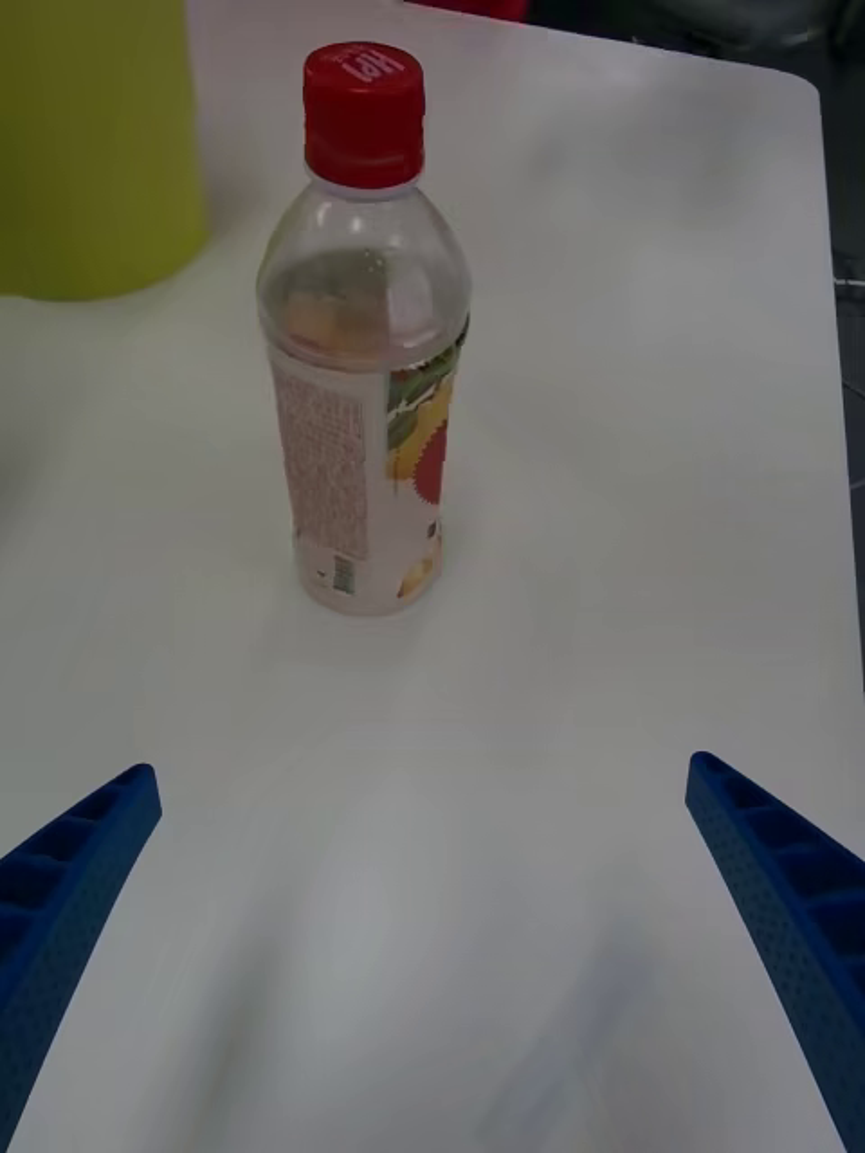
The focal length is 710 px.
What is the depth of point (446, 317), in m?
0.210
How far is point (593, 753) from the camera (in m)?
0.296
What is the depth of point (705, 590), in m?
0.344
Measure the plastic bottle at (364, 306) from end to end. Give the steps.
Physical size ≈ 20.7 cm
Endpoints: (364, 44), (364, 613)
Size in the image = 613 - 44 = 569 px
